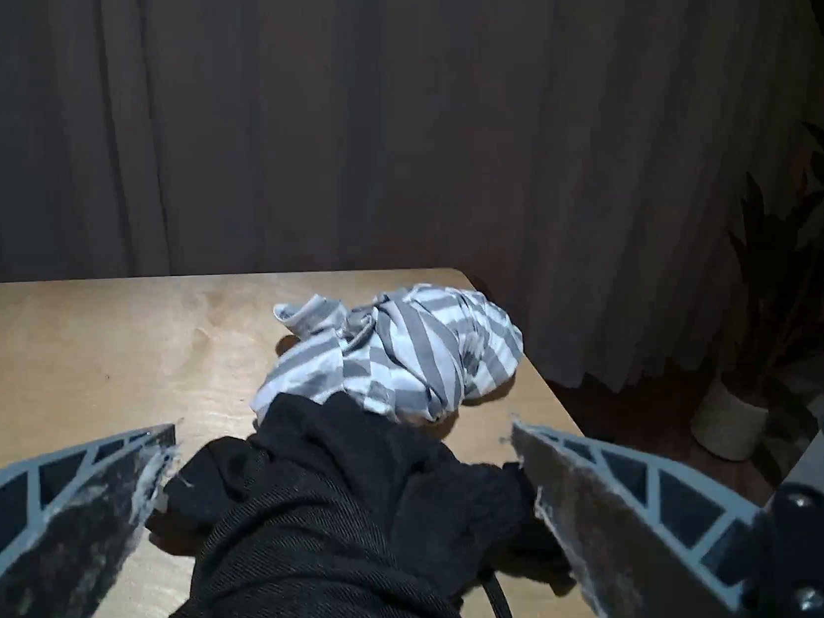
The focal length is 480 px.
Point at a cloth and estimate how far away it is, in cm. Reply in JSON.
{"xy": [422, 350], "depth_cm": 37.7}
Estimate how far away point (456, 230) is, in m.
1.244
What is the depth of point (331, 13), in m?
0.917
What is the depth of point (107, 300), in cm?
54.6
